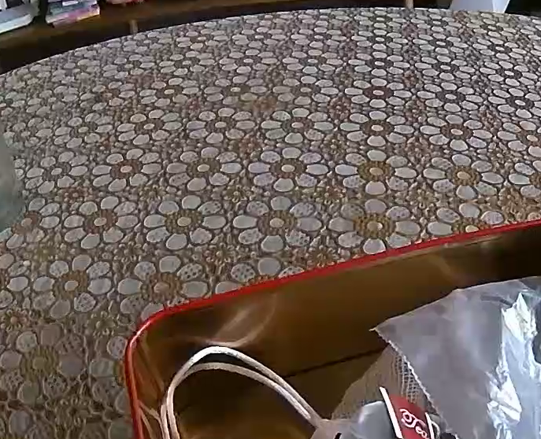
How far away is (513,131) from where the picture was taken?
34.9 centimetres

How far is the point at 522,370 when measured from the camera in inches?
6.13

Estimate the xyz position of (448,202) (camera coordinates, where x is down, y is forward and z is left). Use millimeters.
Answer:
(-10, 300, -92)

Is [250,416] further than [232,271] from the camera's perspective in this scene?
No

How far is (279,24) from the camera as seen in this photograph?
0.49 m

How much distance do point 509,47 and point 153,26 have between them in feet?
4.41

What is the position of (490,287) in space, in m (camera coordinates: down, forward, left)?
(0.023, 0.191, -0.075)

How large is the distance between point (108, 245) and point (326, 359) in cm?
14.0

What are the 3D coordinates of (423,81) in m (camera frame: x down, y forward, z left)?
(-0.099, 0.400, -0.104)

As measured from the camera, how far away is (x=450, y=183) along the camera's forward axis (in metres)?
0.31

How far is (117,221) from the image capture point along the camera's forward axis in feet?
1.01

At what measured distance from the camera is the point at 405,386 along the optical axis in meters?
0.15

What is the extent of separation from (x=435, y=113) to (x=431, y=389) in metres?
0.25

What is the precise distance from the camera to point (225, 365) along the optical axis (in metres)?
0.19

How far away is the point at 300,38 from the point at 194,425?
1.125 feet

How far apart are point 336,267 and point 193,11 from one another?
1505 mm

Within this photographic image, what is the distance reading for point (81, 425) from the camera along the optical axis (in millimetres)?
218

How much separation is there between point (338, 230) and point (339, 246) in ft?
0.04

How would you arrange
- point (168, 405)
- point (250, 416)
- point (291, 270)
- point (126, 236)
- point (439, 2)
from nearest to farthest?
point (168, 405)
point (250, 416)
point (291, 270)
point (126, 236)
point (439, 2)

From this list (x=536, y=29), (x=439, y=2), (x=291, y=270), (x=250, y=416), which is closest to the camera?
(x=250, y=416)

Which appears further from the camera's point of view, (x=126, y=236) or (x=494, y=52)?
(x=494, y=52)

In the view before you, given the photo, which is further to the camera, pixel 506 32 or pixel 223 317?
pixel 506 32

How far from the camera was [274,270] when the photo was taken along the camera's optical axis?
27.3cm
